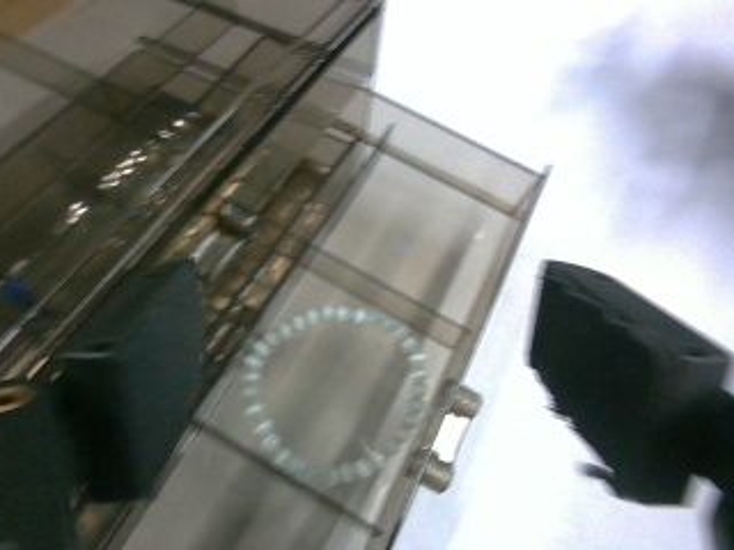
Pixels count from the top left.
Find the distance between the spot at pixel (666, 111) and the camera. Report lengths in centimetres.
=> 32.4 cm
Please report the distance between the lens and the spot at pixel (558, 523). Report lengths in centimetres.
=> 19.4 cm
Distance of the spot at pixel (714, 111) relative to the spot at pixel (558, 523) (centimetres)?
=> 27.8 cm
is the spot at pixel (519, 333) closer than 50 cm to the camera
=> yes
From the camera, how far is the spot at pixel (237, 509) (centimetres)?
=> 18.0 cm
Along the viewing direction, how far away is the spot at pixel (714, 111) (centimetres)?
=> 32.9 cm
